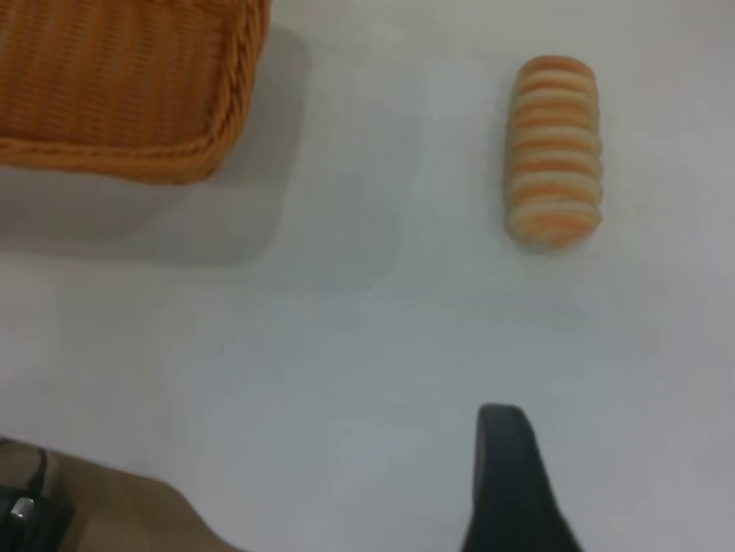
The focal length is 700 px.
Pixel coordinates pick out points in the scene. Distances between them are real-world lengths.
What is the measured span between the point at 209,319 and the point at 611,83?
0.34 metres

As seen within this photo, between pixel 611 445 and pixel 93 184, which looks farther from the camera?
pixel 93 184

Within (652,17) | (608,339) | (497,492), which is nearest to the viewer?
(497,492)

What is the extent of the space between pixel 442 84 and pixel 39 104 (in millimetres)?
289

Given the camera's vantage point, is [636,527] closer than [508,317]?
Yes

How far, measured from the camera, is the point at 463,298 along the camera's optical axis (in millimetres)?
460

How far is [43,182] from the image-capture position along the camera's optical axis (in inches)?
19.25

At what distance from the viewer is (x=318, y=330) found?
450mm

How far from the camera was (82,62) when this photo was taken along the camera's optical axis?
0.51 m

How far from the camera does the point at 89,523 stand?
4.027ft

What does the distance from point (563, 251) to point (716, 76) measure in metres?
0.20

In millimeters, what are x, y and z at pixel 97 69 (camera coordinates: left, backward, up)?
(192, -512, 154)

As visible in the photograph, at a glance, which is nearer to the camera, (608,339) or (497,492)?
(497,492)

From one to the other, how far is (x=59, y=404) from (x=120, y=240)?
0.370ft

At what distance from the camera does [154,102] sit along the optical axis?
503 mm

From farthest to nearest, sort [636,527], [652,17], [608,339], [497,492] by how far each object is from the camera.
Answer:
1. [652,17]
2. [608,339]
3. [636,527]
4. [497,492]

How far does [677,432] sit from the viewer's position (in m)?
0.43

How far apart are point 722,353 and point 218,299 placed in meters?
0.33

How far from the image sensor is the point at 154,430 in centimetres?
42.5

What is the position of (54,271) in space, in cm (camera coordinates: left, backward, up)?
(20.2, -46.4, 0.6)

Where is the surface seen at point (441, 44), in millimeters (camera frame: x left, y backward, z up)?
(-61, -538, 182)

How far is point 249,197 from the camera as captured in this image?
0.49m
